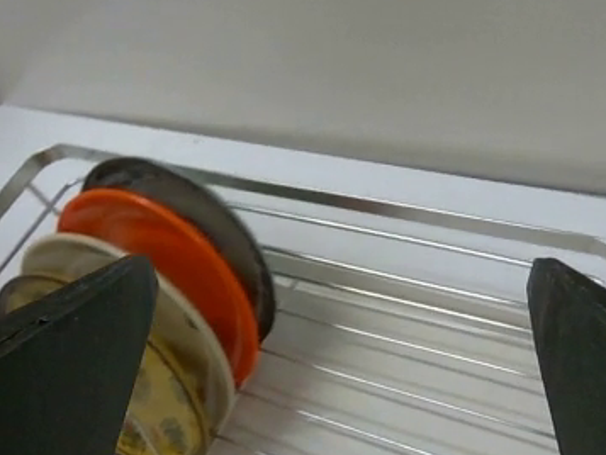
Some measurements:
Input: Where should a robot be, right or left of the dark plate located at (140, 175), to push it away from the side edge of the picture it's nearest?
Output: left
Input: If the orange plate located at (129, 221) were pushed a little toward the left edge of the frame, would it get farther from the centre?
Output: yes
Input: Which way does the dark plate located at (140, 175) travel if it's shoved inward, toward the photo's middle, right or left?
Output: right
